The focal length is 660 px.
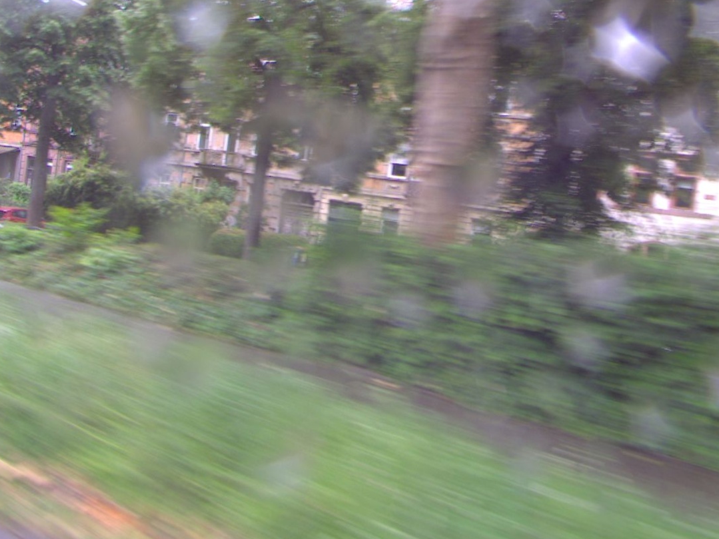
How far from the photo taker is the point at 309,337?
6975 mm

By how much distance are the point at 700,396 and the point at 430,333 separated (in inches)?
93.5

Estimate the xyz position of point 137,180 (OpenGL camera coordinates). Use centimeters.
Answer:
(-923, 364, -2847)

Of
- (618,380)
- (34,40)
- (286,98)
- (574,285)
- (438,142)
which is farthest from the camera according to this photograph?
(34,40)

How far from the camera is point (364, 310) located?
656 centimetres

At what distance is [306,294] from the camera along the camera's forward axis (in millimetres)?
7104

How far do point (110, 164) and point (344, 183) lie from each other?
397 inches

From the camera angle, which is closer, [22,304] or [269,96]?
[22,304]

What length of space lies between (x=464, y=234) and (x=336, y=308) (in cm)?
152

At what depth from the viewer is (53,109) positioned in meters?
27.8

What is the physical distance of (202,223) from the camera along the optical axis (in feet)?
110

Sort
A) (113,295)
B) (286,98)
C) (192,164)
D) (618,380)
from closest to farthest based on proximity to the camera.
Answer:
(618,380)
(113,295)
(286,98)
(192,164)

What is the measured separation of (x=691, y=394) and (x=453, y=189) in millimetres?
2857

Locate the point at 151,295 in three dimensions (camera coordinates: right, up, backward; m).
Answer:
(-2.68, -0.32, -8.89)

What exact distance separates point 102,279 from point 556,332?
6485 mm

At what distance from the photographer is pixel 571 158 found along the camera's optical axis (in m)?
16.3

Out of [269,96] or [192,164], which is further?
[192,164]

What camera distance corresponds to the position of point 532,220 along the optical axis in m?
14.3

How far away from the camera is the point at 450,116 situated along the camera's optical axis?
6424 millimetres

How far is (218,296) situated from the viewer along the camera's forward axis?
27.6 ft

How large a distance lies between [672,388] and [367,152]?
1652cm

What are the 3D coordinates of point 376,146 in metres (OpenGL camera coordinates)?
(0.63, 4.08, -22.51)
